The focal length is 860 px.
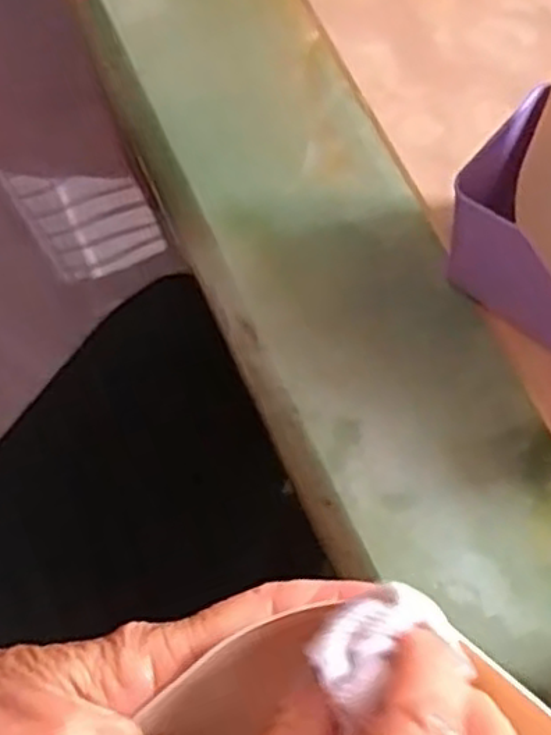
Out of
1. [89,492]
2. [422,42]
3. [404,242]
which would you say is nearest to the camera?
[404,242]

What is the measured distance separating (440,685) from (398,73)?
0.32 meters

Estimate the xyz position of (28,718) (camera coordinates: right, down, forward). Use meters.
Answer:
(-0.062, 0.091, 0.223)

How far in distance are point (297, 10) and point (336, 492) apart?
243 millimetres

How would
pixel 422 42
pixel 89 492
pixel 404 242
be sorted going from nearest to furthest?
pixel 404 242, pixel 422 42, pixel 89 492

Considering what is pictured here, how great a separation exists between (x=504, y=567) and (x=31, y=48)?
112.1 cm

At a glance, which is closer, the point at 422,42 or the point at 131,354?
the point at 422,42

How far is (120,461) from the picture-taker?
0.50 metres

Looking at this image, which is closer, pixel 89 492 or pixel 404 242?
pixel 404 242

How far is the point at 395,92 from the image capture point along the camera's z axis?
422 millimetres

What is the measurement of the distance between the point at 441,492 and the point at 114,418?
22.6 centimetres

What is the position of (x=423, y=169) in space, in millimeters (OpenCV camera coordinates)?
(70, -88, 404)

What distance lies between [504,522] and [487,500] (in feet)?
0.04

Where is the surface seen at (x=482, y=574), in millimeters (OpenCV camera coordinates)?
(79, 80, 315)

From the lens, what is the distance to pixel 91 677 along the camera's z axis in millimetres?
233

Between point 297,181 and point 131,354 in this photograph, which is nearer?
point 297,181

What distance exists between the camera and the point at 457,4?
442 millimetres

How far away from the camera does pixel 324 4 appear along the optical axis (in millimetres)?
447

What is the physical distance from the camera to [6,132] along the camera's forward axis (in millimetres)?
1315

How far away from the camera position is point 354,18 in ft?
1.44

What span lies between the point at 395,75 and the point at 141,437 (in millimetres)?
232

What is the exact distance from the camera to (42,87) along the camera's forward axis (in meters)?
1.27

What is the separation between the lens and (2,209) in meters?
1.34
